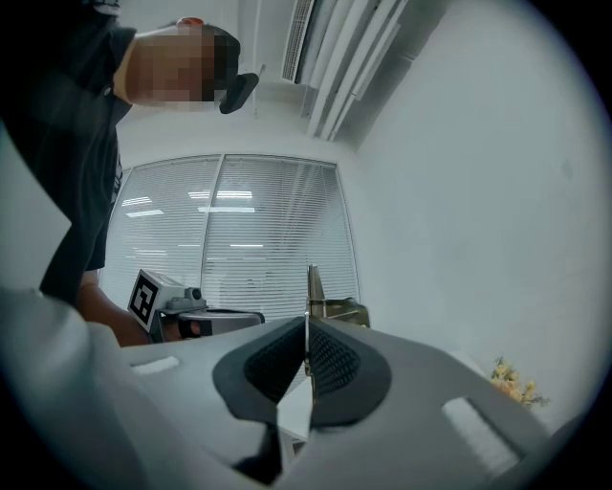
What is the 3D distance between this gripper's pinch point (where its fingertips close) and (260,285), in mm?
884

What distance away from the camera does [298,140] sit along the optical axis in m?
1.362

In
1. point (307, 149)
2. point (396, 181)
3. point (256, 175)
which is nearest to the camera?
point (396, 181)

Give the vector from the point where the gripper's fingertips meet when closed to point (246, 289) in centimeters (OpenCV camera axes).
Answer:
(-38.8, 23.9, 77.4)

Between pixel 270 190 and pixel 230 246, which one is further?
pixel 270 190

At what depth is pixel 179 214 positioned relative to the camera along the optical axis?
0.885 metres

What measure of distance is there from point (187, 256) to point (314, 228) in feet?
3.102

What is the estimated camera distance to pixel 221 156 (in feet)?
3.594

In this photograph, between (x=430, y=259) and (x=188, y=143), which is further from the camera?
(x=188, y=143)

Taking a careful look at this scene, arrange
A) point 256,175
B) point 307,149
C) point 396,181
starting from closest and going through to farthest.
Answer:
point 396,181 < point 256,175 < point 307,149

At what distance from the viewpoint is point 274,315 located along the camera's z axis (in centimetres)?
88.0

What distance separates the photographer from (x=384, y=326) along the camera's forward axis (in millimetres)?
965

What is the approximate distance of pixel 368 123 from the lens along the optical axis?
1.225m

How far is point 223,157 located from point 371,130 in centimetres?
148.8

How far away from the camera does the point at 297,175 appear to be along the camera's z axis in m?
1.234

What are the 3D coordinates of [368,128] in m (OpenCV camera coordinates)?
(0.662, -1.245, 1.237)

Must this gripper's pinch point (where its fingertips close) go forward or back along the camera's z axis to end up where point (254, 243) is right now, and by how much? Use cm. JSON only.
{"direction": "forward", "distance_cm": 87.0}

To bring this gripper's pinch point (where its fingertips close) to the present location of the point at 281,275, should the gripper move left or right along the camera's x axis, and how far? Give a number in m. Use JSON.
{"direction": "left", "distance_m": 0.165}

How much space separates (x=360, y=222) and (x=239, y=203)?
101.8 cm

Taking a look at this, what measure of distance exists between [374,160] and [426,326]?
1462 mm

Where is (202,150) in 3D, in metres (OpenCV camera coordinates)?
(-1.021, -0.918, 1.082)

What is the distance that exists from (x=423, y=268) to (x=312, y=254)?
778 mm

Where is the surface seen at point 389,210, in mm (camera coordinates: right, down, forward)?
(689, -289, 1092)

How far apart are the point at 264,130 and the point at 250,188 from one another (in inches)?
31.93

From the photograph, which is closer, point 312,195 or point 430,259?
point 430,259

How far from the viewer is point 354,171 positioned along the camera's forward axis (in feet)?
4.606

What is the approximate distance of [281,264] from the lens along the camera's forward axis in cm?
98.2
